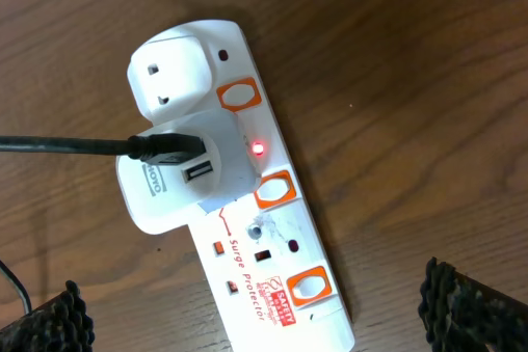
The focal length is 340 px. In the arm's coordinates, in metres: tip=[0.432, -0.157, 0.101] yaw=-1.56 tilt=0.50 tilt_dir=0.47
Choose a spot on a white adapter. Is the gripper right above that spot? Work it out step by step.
White adapter: pixel (194, 77)
Spot straight below the gripper: (281, 253)
Gap right in the image ≈ -0.045 m
Gap up in the image ≈ 0.094 m
Image right, in the arm's axes = (cos(yaw), sin(yaw)) = (cos(-1.56), sin(-1.56)) = (0.011, -1.000)
Image up, in the arm's axes = (-sin(yaw), cos(yaw)) = (1.000, 0.011)
Move = gap right · image right + gap up · image up = -0.045 · (0.011, -1.000) + 0.094 · (1.000, 0.011) = (0.094, 0.046) m
New position = tip + move = (0.432, -0.157) + (0.094, 0.046) = (0.526, -0.111) m
Distance to move = √(0.094² + 0.046²) = 0.105 m
Lined up (within 0.02 m)? 0.105 ≥ 0.02, so no
